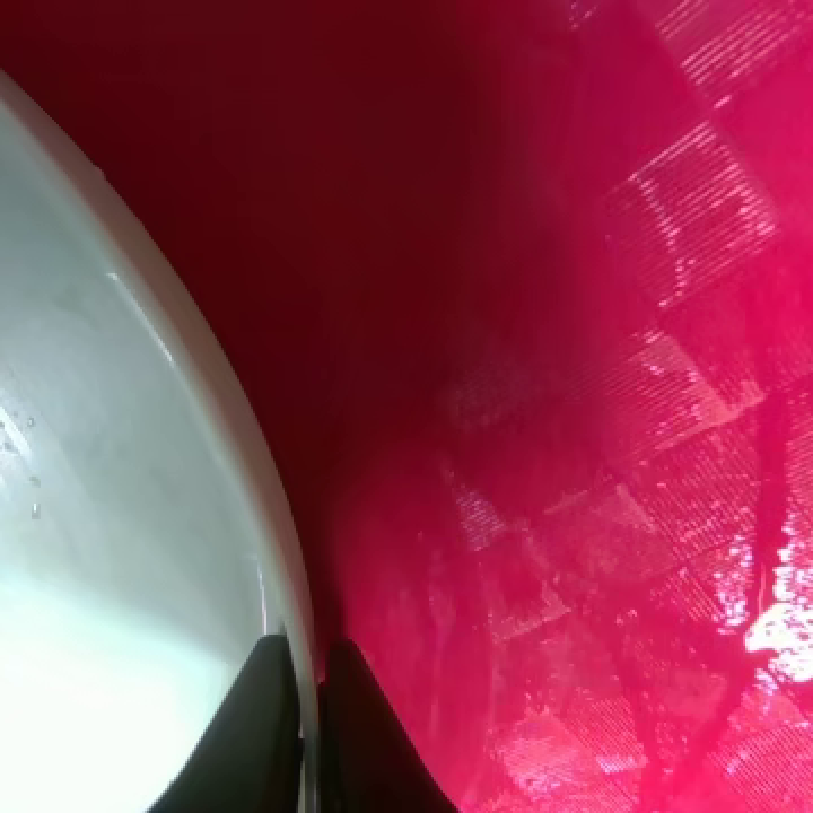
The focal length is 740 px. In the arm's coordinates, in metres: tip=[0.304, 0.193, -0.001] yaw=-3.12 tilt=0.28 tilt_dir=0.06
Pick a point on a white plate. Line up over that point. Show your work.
White plate: pixel (23, 613)
Spot straight below the gripper: (319, 631)
Gap right in the image ≈ -0.049 m
Gap up in the image ≈ -0.010 m (as if seen from straight overhead; perspective puts the point's pixel above the landing spot)
Image right, in the arm's axes = (cos(yaw), sin(yaw)) = (cos(-3.12), sin(-3.12)) = (-1.000, -0.022)
Image up, in the arm's axes = (-sin(yaw), cos(yaw)) = (0.022, -1.000)
Move = gap right · image right + gap up · image up = -0.049 · (-1.000, -0.022) + (-0.010) · (0.022, -1.000) = (0.049, 0.011) m
New position = tip + move = (0.304, 0.193) + (0.049, 0.011) = (0.353, 0.204) m
Distance to move = √(0.049² + 0.011²) = 0.050 m
Lined up already (within 0.02 m)? 0.050 ≥ 0.02, so no
